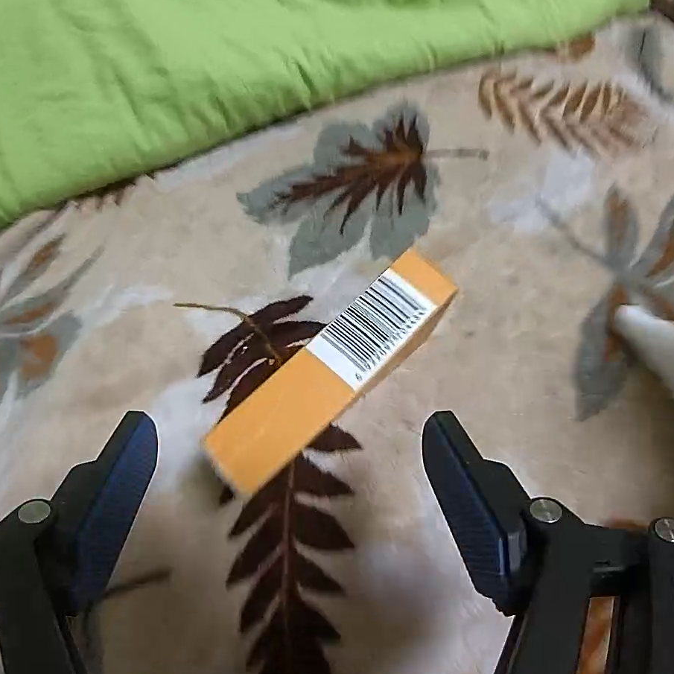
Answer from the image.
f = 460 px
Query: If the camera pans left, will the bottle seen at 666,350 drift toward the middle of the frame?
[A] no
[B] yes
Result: A
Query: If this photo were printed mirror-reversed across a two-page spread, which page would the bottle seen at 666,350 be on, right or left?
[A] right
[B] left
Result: B
